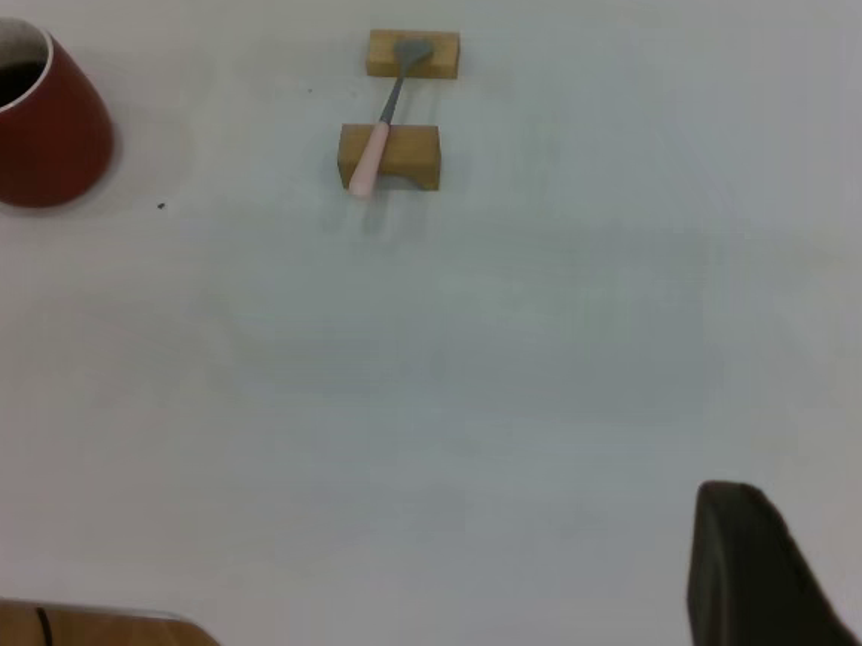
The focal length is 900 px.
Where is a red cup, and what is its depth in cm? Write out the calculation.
Pixel: (42, 128)
Edges: (52, 37), (52, 205)
Size in pixels = 205 - 37 = 168 px
Actual size ~ 10.2 cm
Distance from the camera = focal length * actual size / size in pixels = 900 * 10.2 / 168 = 54.6 cm
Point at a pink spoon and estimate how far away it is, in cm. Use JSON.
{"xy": [373, 156], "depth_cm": 55.5}
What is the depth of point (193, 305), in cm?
53.7
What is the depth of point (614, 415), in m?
0.50
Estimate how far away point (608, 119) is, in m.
0.60
